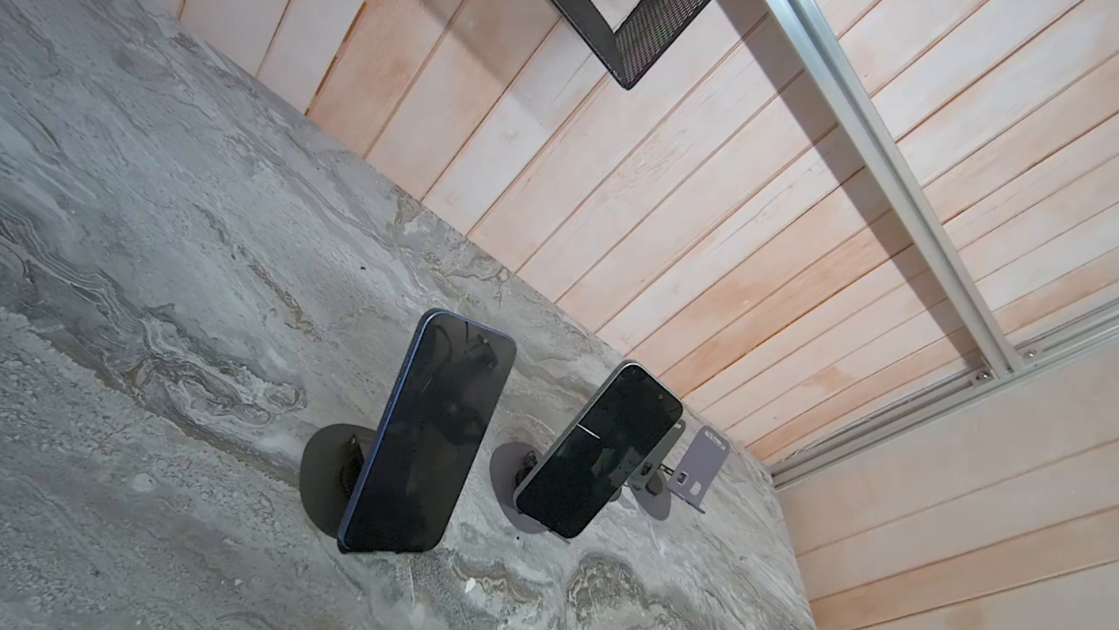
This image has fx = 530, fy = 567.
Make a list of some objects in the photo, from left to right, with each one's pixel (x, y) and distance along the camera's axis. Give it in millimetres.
- black phone stand: [333, 459]; 364 mm
- smartphone: [455, 370]; 313 mm
- black phone stand: [510, 462]; 481 mm
- smartphone: [628, 417]; 405 mm
- black phone stand: [647, 485]; 616 mm

